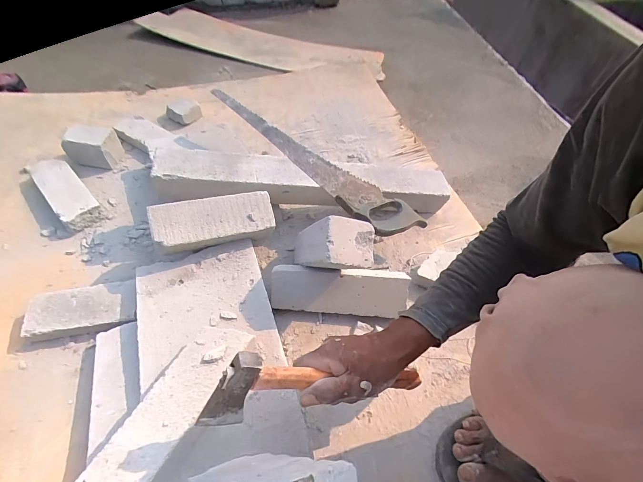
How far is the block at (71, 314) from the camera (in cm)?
54.2
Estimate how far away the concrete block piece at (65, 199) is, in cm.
70.3
